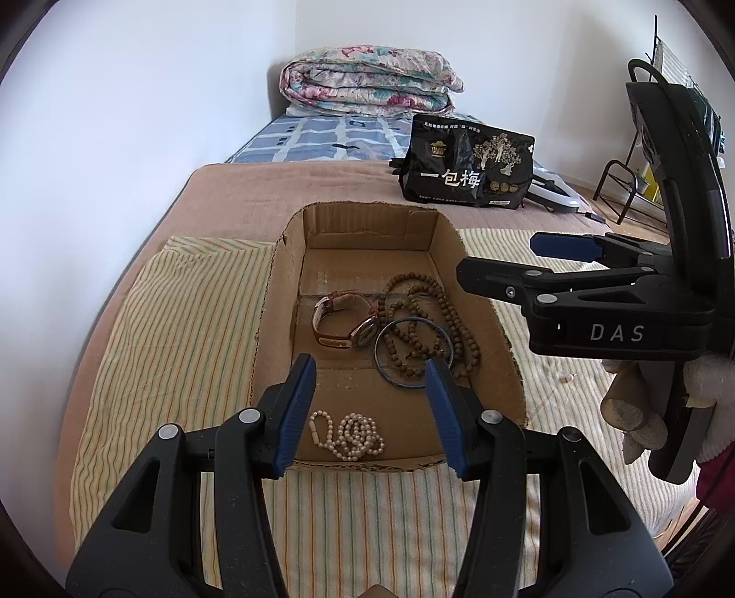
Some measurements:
<question>Estimate the depth separation of the spot at pixel (525, 109) relative to the spot at pixel (534, 196).
1) 39 centimetres
2) 18 centimetres
3) 84 centimetres</question>
<answer>3)</answer>
<question>Estimate the depth separation of the spot at pixel (159, 112) relative to the spot at pixel (457, 514).
1) 11 centimetres
2) 8 centimetres
3) 16 centimetres</question>
<answer>3)</answer>
<question>Estimate the depth separation of the spot at pixel (467, 106) relative to the spot at pixel (394, 519).
1) 243 centimetres
2) 121 centimetres
3) 60 centimetres</question>
<answer>2)</answer>
<question>In this picture, how far from the camera is the spot at pixel (444, 144)?
1) 40 centimetres
2) 10 centimetres
3) 5 centimetres
4) 20 centimetres</question>
<answer>1)</answer>
